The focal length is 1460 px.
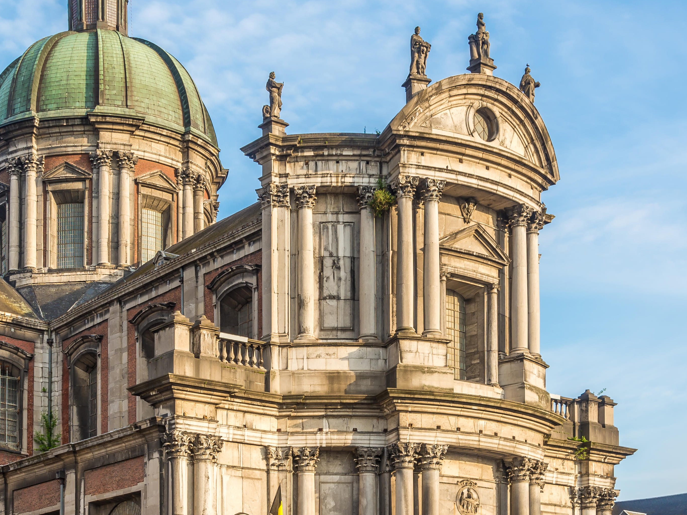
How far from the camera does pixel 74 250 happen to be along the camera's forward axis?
163 feet

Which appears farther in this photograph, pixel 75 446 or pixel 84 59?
pixel 84 59

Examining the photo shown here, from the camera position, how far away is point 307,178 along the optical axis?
1360 inches

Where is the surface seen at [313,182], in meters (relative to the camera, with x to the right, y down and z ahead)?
(-0.72, -1.77, 34.58)

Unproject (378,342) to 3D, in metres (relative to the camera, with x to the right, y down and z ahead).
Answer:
(0.82, 1.98, 34.06)

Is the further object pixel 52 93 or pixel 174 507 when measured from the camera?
pixel 52 93

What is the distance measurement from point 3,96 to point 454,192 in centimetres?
2229

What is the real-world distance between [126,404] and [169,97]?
14.9 meters

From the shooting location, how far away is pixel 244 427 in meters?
33.1

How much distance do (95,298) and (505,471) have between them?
47.6 feet

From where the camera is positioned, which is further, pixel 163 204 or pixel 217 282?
pixel 163 204

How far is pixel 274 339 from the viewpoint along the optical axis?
34.0 metres

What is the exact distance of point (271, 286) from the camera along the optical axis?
34243 mm

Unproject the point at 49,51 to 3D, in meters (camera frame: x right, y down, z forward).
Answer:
(-10.52, -7.38, 51.88)

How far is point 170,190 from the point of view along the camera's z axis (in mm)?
51053

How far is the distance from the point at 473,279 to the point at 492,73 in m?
5.41

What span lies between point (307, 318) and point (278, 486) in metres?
3.98

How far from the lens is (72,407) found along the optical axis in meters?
44.5

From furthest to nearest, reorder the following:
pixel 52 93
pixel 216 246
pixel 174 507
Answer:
1. pixel 52 93
2. pixel 216 246
3. pixel 174 507

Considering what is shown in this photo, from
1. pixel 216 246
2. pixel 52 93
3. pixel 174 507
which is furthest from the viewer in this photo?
pixel 52 93

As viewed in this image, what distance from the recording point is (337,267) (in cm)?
3468

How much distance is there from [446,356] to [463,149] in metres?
5.05

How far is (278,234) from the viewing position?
113 feet
